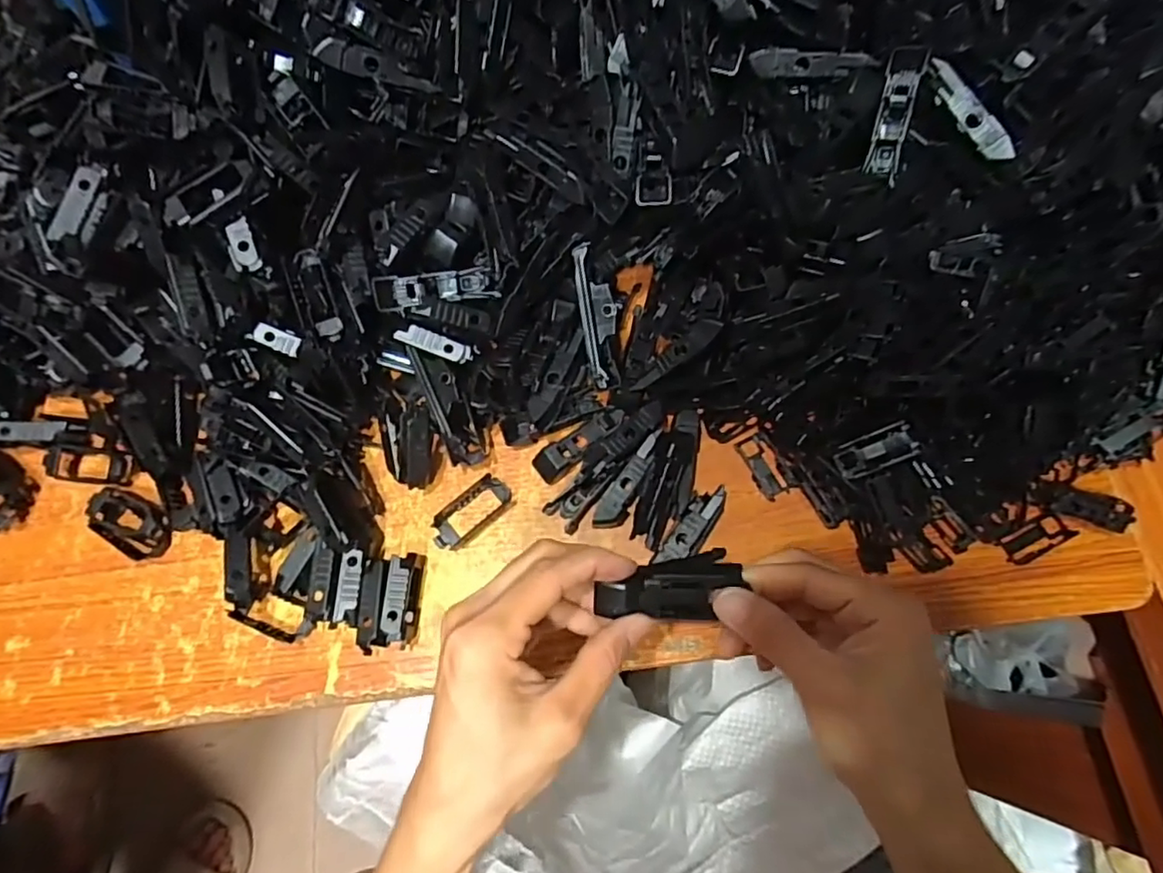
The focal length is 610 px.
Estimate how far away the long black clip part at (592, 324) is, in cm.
35.1
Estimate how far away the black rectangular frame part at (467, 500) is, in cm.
36.2
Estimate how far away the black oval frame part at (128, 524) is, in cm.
36.2
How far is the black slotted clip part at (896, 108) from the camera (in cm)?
32.8
